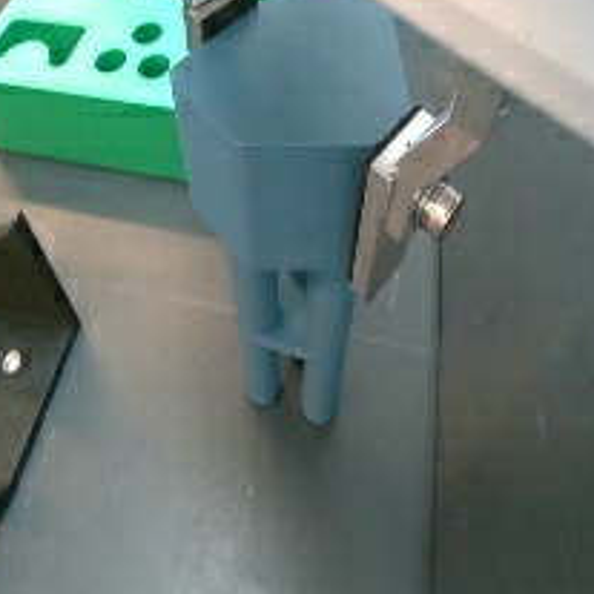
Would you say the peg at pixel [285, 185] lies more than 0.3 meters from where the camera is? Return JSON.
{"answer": false}
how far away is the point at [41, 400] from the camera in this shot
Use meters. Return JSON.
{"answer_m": 0.236}
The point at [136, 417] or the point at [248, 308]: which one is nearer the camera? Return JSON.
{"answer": "point at [248, 308]"}
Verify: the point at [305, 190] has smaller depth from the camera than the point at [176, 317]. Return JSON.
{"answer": true}
